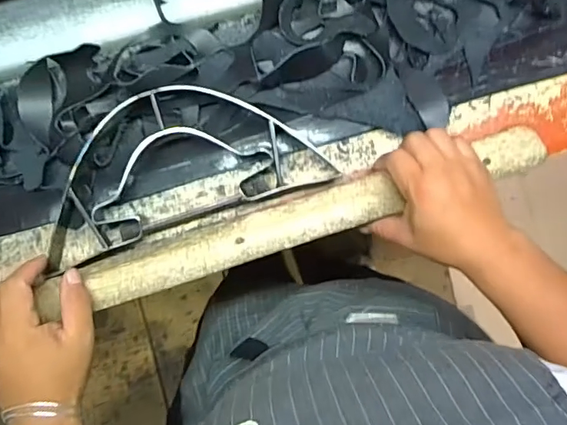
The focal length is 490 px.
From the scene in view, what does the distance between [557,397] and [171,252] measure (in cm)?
31.4

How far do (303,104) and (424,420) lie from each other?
314 millimetres

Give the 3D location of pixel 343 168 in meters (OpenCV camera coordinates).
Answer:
(0.059, -0.043, 0.474)

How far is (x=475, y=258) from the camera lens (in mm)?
389

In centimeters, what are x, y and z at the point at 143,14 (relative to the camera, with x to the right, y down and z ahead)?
(-12.7, -18.1, 44.9)

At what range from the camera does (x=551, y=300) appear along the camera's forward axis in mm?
382

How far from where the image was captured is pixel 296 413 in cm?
26.9

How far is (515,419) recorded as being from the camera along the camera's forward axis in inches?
9.45

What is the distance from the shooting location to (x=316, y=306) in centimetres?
53.7

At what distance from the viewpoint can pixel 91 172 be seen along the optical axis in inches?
18.19

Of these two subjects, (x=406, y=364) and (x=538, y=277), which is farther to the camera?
(x=538, y=277)

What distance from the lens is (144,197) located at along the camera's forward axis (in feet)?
1.54

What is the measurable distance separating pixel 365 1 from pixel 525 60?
16.7 cm

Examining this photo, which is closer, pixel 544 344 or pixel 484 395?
pixel 484 395

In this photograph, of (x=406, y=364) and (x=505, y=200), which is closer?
(x=406, y=364)

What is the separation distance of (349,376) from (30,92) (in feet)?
1.27

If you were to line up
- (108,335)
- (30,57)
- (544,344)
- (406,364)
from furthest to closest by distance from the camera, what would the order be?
(108,335) → (30,57) → (544,344) → (406,364)

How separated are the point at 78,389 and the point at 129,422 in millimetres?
1039

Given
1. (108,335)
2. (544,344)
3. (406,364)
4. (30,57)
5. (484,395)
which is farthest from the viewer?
(108,335)

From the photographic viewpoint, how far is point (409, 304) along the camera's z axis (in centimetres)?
52.6

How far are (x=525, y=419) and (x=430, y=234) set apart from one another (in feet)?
0.59

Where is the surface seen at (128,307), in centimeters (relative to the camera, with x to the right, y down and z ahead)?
(-41.3, 25.3, 133.8)

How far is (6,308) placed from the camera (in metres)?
0.39
